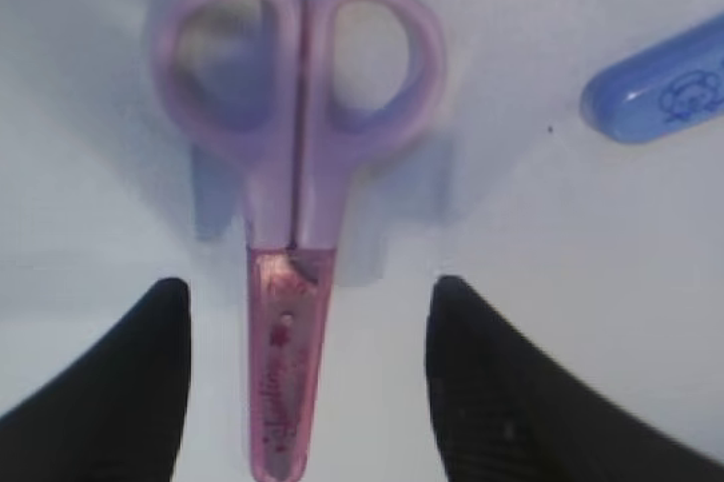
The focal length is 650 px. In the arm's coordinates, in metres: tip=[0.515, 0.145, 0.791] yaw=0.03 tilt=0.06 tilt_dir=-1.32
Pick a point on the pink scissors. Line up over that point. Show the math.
Pink scissors: pixel (294, 212)
Going straight down, the gripper lands at: (309, 278)
Offset right in the picture: about -0.004 m
Offset up in the picture: about 0.015 m
Picture right, in the arm's axes = (cos(yaw), sin(yaw)) = (cos(0.03), sin(0.03)) = (1.000, 0.030)
Picture up, in the arm's axes = (-sin(yaw), cos(yaw)) = (-0.030, 1.000)
Move = offset right * picture right + offset up * picture up = -0.004 * (1.000, 0.030) + 0.015 * (-0.030, 1.000) = (-0.004, 0.015) m
Target = tip + move = (0.515, 0.145) + (-0.004, 0.015) = (0.511, 0.160) m
Length of the move = sqrt((-0.004)^2 + 0.015^2) = 0.016 m
Lined up already (within 0.02 m)? 0.016 < 0.02, so yes
